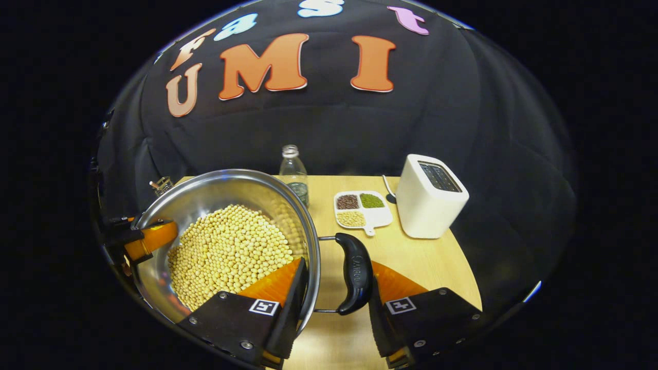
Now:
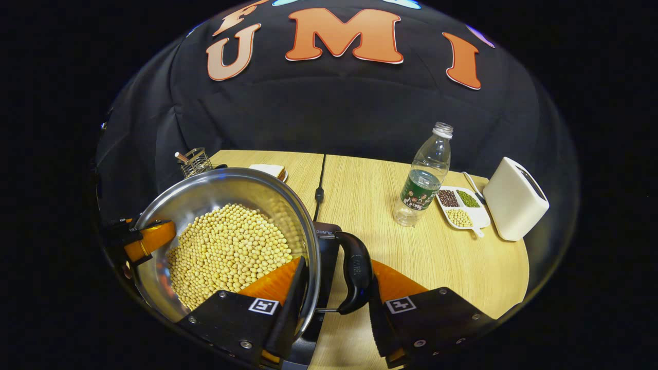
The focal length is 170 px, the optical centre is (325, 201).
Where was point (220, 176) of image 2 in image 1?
moved
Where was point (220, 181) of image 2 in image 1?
moved
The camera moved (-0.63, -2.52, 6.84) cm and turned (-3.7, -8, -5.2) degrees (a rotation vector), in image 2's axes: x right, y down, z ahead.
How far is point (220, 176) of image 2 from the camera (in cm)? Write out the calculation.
Match in image 1: it moved, so can't triangulate
Depth ≈ 20.2 cm
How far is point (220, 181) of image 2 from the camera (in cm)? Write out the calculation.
Match in image 1: it moved, so can't triangulate
Depth ≈ 20.7 cm
